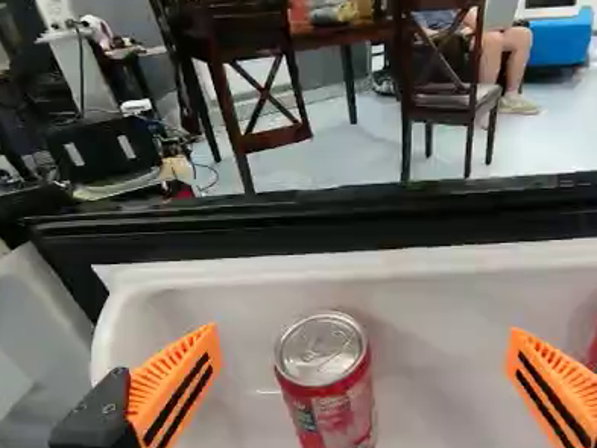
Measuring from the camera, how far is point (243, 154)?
1.981m

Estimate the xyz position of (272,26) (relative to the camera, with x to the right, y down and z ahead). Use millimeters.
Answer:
(-102, -895, 1782)

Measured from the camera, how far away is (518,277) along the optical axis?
19.5 cm

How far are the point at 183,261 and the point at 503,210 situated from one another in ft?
0.599

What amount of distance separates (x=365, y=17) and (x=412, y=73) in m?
0.661

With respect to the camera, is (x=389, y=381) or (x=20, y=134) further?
(x=20, y=134)

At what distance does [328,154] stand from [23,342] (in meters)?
2.351

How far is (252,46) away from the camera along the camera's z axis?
179.5 centimetres

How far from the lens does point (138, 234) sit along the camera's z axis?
0.738ft

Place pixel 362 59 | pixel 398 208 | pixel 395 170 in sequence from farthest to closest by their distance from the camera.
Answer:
pixel 362 59
pixel 395 170
pixel 398 208

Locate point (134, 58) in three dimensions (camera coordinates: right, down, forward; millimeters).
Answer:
(-994, -1024, 2588)

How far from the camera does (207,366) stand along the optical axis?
0.555 feet

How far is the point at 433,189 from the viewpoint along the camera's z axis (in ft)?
0.617

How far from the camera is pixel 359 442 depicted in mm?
217

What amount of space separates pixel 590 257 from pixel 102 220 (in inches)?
10.78

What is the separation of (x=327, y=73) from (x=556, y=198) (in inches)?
156.36

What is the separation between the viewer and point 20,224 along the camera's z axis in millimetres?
241

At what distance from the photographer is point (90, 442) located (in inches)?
4.42

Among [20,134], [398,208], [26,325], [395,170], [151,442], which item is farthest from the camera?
[20,134]

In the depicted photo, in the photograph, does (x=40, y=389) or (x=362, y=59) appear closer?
(x=40, y=389)

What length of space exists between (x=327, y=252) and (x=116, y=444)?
0.125 meters

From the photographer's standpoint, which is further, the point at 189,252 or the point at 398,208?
the point at 189,252

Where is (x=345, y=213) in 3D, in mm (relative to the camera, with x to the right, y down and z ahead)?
(26, -5, 193)
